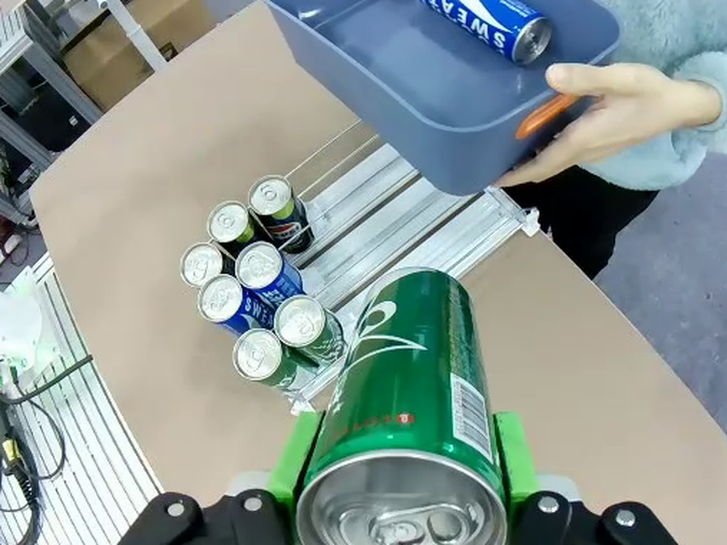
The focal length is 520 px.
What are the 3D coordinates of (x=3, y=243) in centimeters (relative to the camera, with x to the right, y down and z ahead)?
(-162.8, -14.9, 193.1)

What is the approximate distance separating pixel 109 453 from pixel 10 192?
1.593 meters

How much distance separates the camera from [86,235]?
77.2 cm

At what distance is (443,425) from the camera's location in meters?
0.110

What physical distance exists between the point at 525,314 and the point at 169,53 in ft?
6.073

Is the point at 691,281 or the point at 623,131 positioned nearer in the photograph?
the point at 623,131

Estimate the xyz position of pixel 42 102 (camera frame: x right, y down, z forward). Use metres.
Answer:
(-1.409, -0.749, 1.865)

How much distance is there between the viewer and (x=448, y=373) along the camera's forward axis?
134 mm

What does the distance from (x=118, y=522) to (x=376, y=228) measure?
0.652 m

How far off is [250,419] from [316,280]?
7.71 inches

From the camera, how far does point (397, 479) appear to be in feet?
0.338

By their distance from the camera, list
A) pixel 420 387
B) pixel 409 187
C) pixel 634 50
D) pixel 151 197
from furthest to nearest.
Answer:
1. pixel 151 197
2. pixel 409 187
3. pixel 634 50
4. pixel 420 387

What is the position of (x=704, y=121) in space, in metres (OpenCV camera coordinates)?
(0.283, -0.131, 0.353)

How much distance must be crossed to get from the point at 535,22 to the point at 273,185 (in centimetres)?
33.3

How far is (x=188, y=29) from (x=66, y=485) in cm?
170.8

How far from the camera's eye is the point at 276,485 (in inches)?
4.34

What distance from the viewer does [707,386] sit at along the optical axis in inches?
52.06

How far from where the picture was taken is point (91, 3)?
1814 millimetres

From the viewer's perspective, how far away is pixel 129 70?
1.785 meters

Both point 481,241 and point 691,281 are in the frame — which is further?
point 691,281

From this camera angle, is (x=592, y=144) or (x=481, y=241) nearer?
(x=592, y=144)

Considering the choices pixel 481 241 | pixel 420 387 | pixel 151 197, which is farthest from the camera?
pixel 151 197

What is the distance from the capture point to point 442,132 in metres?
0.330
